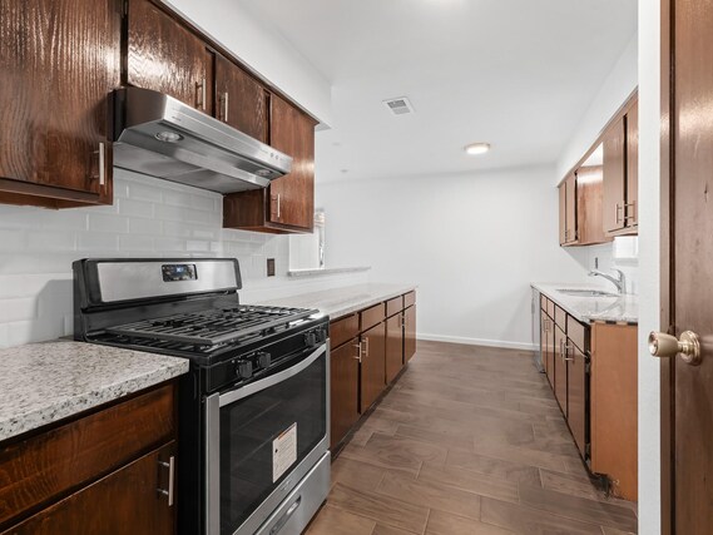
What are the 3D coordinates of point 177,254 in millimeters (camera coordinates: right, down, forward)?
(-899, -63, 1745)

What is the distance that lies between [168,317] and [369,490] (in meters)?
1.32

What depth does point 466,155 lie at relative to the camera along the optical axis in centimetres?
419

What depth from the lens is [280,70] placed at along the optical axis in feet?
6.50

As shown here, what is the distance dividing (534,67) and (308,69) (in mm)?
1475

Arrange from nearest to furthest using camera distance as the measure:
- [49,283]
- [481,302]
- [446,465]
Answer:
[49,283], [446,465], [481,302]

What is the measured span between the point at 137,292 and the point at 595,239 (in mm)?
3296

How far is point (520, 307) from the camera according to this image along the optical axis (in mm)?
4627

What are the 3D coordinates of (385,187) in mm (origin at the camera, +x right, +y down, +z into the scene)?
(454, -1252, 5390)

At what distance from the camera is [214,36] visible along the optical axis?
5.11 feet

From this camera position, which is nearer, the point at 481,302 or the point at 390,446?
the point at 390,446

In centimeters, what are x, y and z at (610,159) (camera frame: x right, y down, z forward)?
(178, -75, 239)

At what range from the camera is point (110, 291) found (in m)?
1.30

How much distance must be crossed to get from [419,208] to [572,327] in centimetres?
332

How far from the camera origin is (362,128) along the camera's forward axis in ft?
10.9

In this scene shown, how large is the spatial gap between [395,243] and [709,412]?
15.6 feet

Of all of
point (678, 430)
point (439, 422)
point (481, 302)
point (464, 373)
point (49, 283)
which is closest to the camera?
point (678, 430)

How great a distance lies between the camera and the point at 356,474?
193 cm

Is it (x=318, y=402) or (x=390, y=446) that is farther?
(x=390, y=446)

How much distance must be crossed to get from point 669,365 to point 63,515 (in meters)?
1.36

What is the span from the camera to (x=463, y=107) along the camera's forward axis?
9.40 feet

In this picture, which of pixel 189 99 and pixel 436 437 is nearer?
pixel 189 99

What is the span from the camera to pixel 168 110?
112cm
